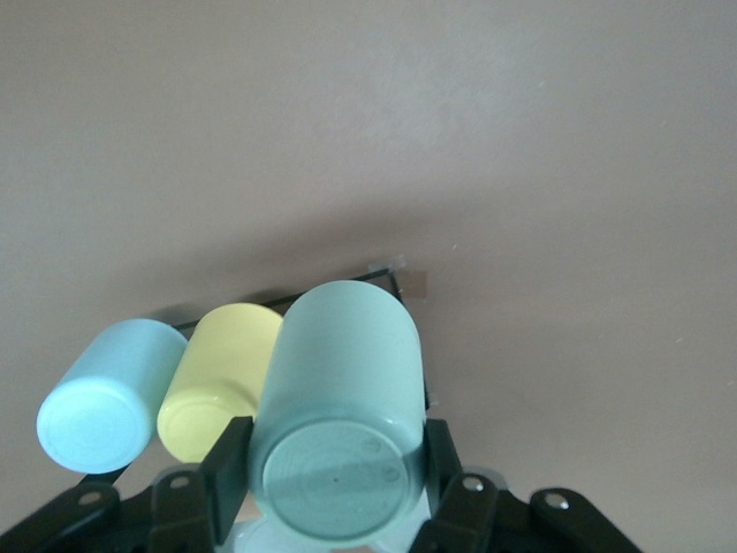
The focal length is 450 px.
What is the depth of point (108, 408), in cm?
24.0
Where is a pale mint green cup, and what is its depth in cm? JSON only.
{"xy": [336, 457], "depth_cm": 13.1}
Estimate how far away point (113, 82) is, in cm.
33.9
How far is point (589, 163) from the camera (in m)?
0.348
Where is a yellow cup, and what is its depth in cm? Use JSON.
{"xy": [215, 386], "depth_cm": 24.0}
